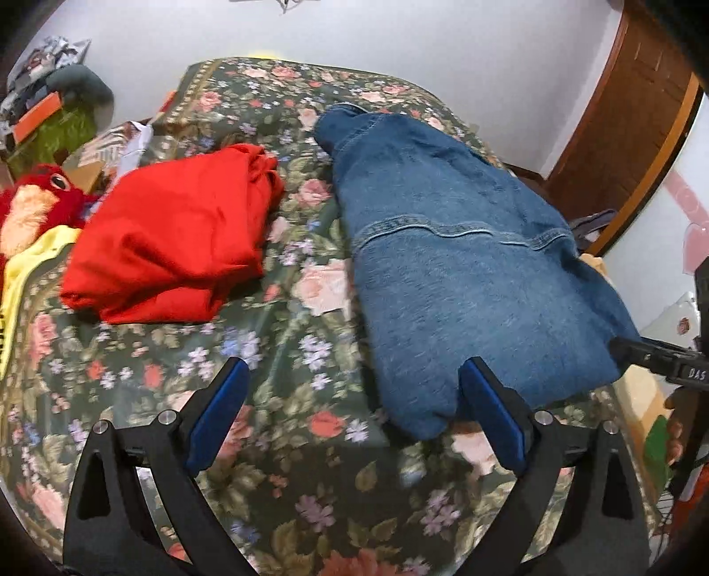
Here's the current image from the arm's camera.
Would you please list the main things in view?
In view are a folded red cloth item, a blue denim item, a patterned cover, a red plush toy, a brown door and gripper fingers.
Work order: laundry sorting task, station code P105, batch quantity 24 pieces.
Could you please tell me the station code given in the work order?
The station code given in the work order is P105.
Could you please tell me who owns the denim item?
Sorry, the photo can't show that.
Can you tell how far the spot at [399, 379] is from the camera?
120 millimetres
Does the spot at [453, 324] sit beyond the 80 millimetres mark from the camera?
Yes
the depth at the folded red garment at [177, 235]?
196 millimetres
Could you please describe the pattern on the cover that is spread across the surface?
It has a floral pattern with pink and pale flowers and leaves on a dark green background.
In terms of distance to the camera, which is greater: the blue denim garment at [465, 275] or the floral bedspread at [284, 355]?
The floral bedspread
